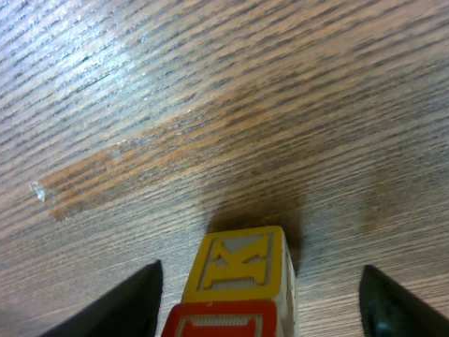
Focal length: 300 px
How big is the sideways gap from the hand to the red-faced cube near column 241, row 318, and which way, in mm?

4 mm left.

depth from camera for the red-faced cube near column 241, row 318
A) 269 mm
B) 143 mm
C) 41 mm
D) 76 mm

D)

